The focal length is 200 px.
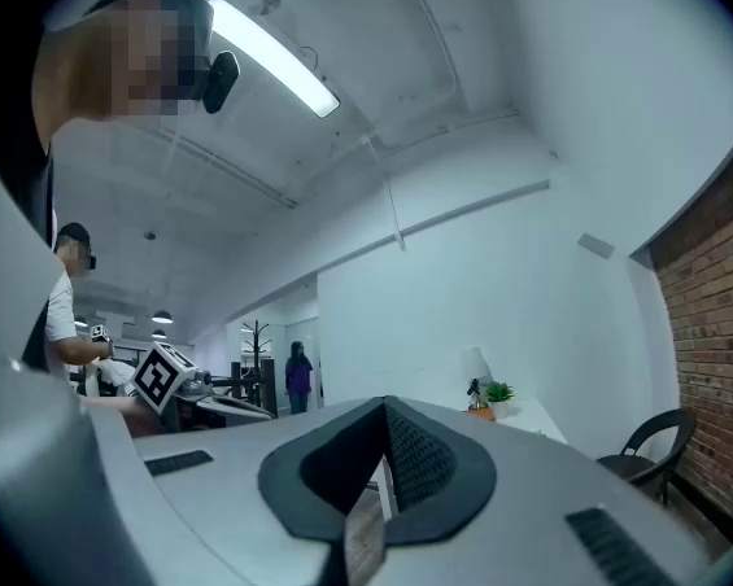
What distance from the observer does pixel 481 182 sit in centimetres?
128.3

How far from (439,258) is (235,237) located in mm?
4064

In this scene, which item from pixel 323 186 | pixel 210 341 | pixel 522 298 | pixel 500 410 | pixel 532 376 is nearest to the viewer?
pixel 500 410

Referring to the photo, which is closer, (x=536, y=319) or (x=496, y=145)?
(x=536, y=319)

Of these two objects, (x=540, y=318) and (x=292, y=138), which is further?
(x=292, y=138)

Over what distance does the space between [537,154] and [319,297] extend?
2432mm

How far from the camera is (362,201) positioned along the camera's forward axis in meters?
1.993

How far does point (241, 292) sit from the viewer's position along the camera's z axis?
3.303 metres

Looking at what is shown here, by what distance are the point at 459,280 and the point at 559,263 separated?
2.281 feet

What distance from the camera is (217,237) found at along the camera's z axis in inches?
137.42

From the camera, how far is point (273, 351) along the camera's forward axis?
465.5cm

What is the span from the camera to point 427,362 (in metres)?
1.294

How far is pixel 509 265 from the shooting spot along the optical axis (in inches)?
43.87

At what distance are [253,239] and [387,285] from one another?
3.196 meters

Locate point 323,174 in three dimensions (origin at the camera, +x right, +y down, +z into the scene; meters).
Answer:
(-0.592, -1.587, 2.405)

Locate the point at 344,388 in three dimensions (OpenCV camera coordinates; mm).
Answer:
(-210, 860, 1659)

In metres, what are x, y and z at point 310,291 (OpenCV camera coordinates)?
(-1.237, -0.047, 4.290)

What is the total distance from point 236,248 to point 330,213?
9.862 ft

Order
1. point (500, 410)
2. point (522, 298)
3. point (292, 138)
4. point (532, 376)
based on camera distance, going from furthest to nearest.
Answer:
1. point (292, 138)
2. point (522, 298)
3. point (532, 376)
4. point (500, 410)

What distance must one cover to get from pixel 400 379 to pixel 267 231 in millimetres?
3207

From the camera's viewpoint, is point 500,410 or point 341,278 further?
point 341,278

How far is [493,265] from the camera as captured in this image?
46.32 inches

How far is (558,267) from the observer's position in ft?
2.999
